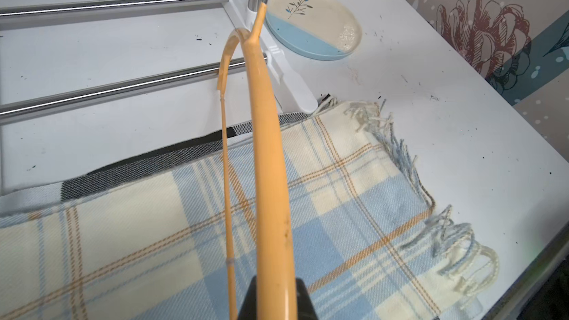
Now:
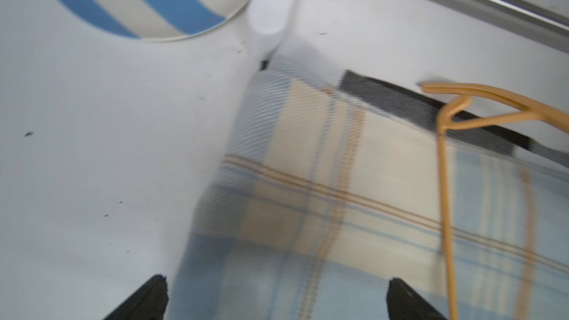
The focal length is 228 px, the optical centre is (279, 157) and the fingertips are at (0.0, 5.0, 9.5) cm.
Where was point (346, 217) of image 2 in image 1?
[86, 297]
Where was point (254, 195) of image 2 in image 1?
out of view
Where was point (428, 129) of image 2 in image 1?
[144, 176]
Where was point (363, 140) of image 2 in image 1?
[82, 229]
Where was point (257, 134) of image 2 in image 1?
out of view
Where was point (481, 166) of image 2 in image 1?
[193, 171]
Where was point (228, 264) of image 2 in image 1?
out of view
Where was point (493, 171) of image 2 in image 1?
[202, 169]
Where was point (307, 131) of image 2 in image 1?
[20, 263]
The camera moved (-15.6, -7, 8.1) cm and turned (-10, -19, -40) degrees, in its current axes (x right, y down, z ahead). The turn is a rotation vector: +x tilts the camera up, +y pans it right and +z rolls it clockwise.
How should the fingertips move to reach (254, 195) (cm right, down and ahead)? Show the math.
In image 1: out of view, so can't triangulate
Estimated depth ~ 14.9 cm
Right of the camera ~ -1.6 cm
Down from the camera ~ 2.3 cm
From the fingertips = (right, down, depth) - fingertips = (-1.6, 2.3, 14.9) - (0.0, 5.0, 9.5) = (-1.6, -2.7, 5.4) cm
Between the fingers? no
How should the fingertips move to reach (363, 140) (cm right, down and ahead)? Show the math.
In image 1: (82, 229)
Lens distortion: small
With the camera's turn undone = (82, 229) rotated by (10, 19, 40) degrees = (195, 87)
Disparity in x = 195 - 363 = -168 px
Pixels from centre = 195 - 279 = -84 px
Depth = (focal length * move right - pixels from centre * move ahead) / disparity = (228 * (-15.6) - (-84) * 8.1) / (-168) = (-3556.8 - (-680.4)) / (-168) = -2876.4 / (-168) = 17.1 cm
Right of the camera = (x - centre x) * depth / focal length = (363 - 279) * 17.1 / 228 = 6.3 cm
Down from the camera = (y - centre y) * depth / focal length = (140 - 157) * 17.1 / 228 = -1.3 cm
From the fingertips = (right, down, depth) - fingertips = (6.3, -1.3, 17.1) - (0.0, 5.0, 9.5) = (6.3, -6.3, 7.6) cm
Between the fingers? no
